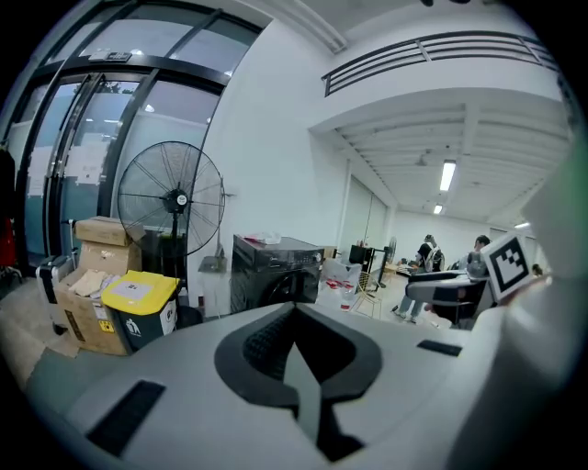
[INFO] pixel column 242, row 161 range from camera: 1286 millimeters
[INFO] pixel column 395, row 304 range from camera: 2385 millimeters
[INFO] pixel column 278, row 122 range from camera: 1441 millimeters
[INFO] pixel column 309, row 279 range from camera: 1036 millimeters
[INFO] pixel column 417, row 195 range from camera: 3669 millimeters
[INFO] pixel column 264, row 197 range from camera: 1526 millimeters
